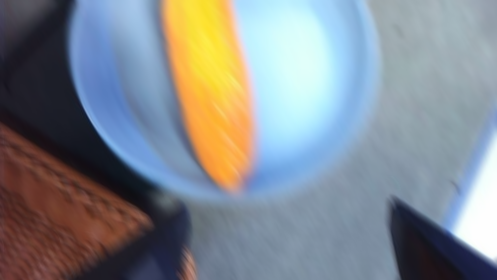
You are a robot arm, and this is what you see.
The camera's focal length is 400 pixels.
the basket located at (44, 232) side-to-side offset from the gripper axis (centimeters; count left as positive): 17.9
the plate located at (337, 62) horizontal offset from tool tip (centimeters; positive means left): -3.6
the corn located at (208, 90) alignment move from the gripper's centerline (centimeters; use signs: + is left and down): (5.1, -0.1)
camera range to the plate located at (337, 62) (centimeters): 31.9
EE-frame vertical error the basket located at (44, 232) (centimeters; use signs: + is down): 11.0
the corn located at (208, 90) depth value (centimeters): 24.4
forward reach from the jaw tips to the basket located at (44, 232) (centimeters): 14.0
